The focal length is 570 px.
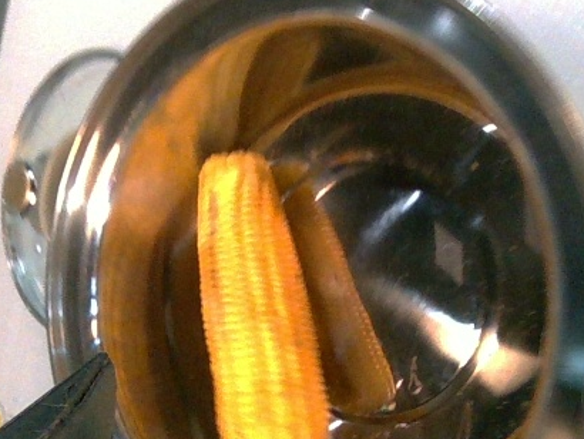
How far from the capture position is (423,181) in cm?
27.9

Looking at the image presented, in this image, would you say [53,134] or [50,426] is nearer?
[50,426]

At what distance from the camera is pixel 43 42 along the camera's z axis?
0.514 meters

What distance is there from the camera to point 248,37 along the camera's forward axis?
0.227 m

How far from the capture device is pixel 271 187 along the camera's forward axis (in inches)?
10.25

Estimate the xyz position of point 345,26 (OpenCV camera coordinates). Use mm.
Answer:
(20, -70, 210)

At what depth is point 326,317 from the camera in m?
0.273

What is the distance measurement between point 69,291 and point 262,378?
0.352ft

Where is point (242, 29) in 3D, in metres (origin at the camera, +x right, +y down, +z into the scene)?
(-0.019, -0.073, 0.222)

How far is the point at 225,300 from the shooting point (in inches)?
9.56

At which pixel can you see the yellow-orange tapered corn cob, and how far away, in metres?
[261, 315], 0.240 metres

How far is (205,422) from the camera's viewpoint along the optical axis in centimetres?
28.3

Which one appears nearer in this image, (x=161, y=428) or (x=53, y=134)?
(x=161, y=428)

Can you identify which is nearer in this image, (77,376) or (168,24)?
(77,376)

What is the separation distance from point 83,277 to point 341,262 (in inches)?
4.91

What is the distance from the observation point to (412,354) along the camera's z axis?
0.276 m

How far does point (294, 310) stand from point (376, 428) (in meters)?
0.086

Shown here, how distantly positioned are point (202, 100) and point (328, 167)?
7.7cm
